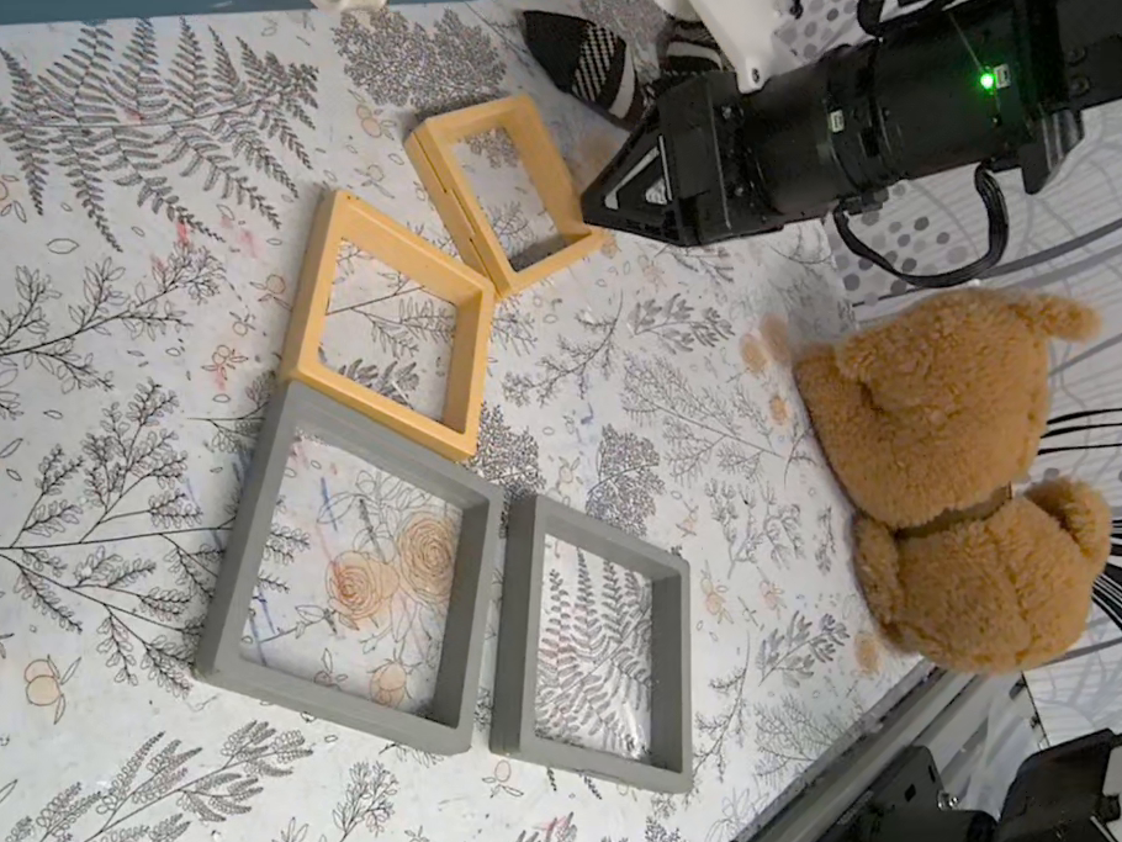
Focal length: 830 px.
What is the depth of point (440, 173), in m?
0.425
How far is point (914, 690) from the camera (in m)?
0.596
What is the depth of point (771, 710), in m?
0.487
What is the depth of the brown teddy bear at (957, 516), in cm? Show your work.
Physical size ~ 24.6 cm
Endpoints: (943, 292), (967, 670)
Size in pixels = sqrt((967 - 943)**2 + (670 - 292)**2) = 379 px
Distance from the camera = focal length * physical size / size in pixels = 830 * 24.6 / 379 = 53.9 cm
